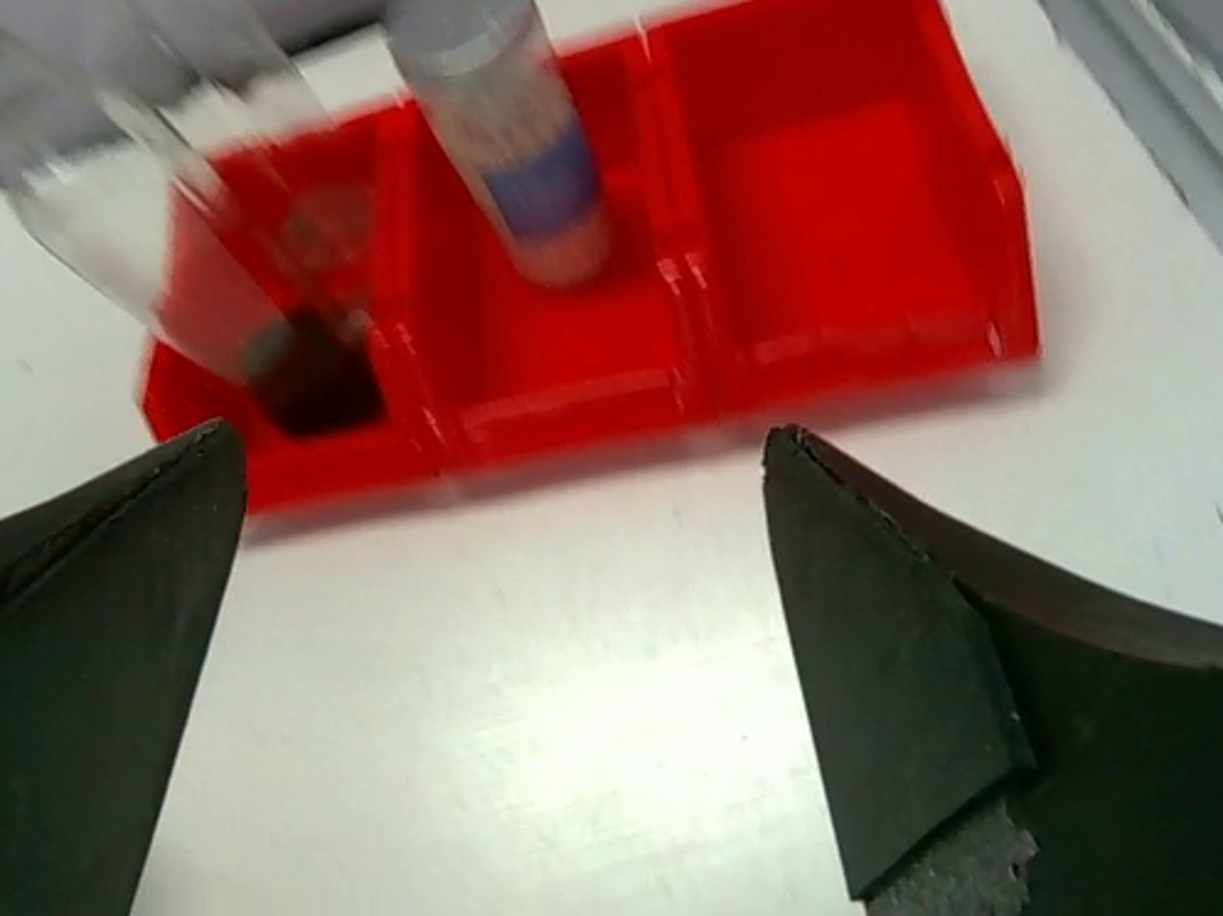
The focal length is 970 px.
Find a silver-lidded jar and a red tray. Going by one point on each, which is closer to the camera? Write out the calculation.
Silver-lidded jar: pixel (471, 43), depth ≈ 35.4 cm
Red tray: pixel (815, 195), depth ≈ 44.9 cm
Comparison: 35.4 < 44.9
Answer: silver-lidded jar
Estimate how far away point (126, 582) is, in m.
0.109
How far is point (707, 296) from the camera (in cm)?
36.6
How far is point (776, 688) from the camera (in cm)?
35.1
